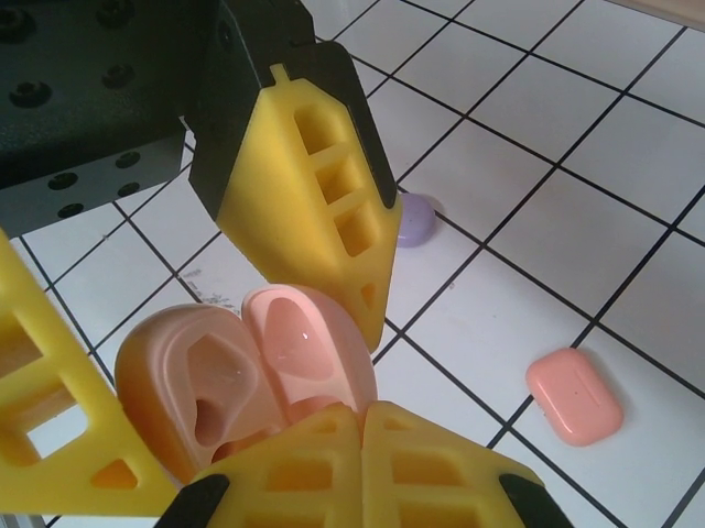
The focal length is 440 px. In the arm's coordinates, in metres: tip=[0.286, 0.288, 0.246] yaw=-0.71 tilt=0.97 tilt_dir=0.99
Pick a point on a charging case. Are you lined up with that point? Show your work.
Charging case: pixel (220, 374)
Where the gripper would land if lowered straight down: (426, 478)
Gap right in the image ≈ -0.024 m
Gap up in the image ≈ 0.008 m
Image right, in the arm's axes = (cos(yaw), sin(yaw)) = (cos(-0.71), sin(-0.71)) = (0.758, -0.652)
Image up, in the arm's axes = (-sin(yaw), cos(yaw)) = (0.652, 0.758)
Move = gap right × image right + gap up × image up = -0.024 × (0.758, -0.652) + 0.008 × (0.652, 0.758) = (-0.013, 0.022) m
Target = tip + move = (0.286, 0.288) + (-0.013, 0.022) = (0.273, 0.310) m
Distance to move = √((-0.013)² + 0.022²) = 0.026 m
Lined up (within 0.02 m)? 0.026 ≥ 0.02, so no
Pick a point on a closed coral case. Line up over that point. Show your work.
Closed coral case: pixel (573, 396)
Where the gripper would land if lowered straight down: (426, 478)
Gap right in the image ≈ 0.100 m
Gap up in the image ≈ 0.045 m
Image right, in the arm's axes = (cos(yaw), sin(yaw)) = (cos(-0.71), sin(-0.71)) = (0.758, -0.652)
Image up, in the arm's axes = (-sin(yaw), cos(yaw)) = (0.652, 0.758)
Move = gap right × image right + gap up × image up = 0.100 × (0.758, -0.652) + 0.045 × (0.652, 0.758) = (0.105, -0.031) m
Target = tip + move = (0.286, 0.288) + (0.105, -0.031) = (0.391, 0.257) m
Distance to move = √(0.105² + (-0.031)²) = 0.109 m
Already lined up (within 0.02 m)? 0.109 ≥ 0.02, so no
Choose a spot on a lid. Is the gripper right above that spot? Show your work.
Lid: pixel (303, 341)
Where the gripper would land if lowered straight down: (426, 478)
Gap right in the image ≈ -0.007 m
Gap up in the image ≈ 0.015 m
Image right, in the arm's axes = (cos(yaw), sin(yaw)) = (cos(-0.71), sin(-0.71)) = (0.758, -0.652)
Image up, in the arm's axes = (-sin(yaw), cos(yaw)) = (0.652, 0.758)
Move = gap right × image right + gap up × image up = -0.007 × (0.758, -0.652) + 0.015 × (0.652, 0.758) = (0.004, 0.016) m
Target = tip + move = (0.286, 0.288) + (0.004, 0.016) = (0.290, 0.304) m
Distance to move = √(0.004² + 0.016²) = 0.016 m
Lined up (within 0.02 m)? 0.016 < 0.02, so yes
